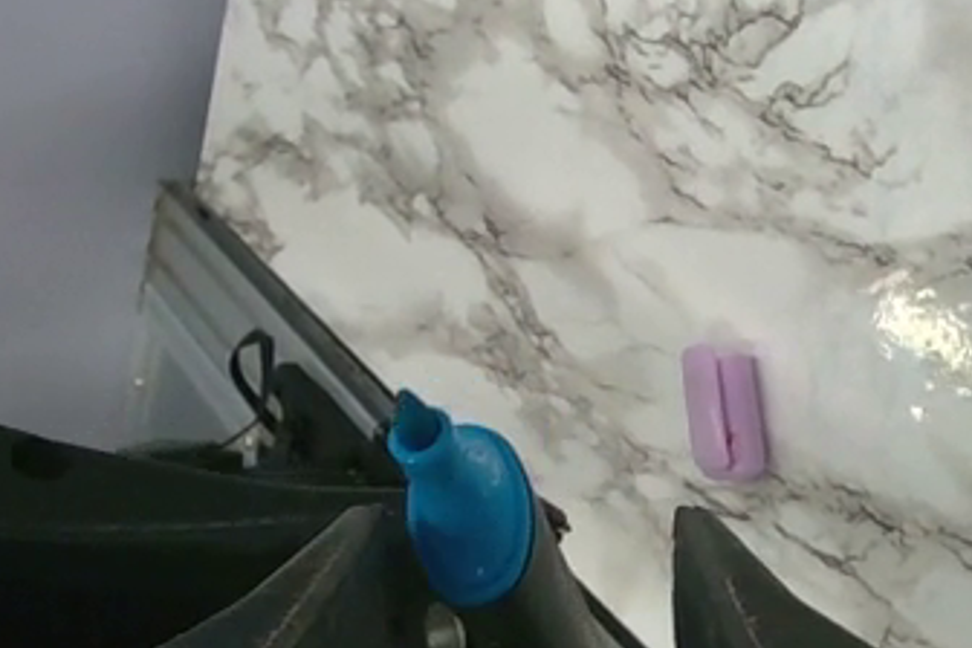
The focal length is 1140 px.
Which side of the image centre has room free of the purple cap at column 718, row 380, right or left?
Left.
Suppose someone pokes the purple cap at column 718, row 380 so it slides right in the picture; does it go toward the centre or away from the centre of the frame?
Away from the centre.
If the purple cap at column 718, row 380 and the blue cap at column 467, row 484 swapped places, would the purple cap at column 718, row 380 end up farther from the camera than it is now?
No.
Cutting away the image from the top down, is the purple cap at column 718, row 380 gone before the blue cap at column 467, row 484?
Yes.
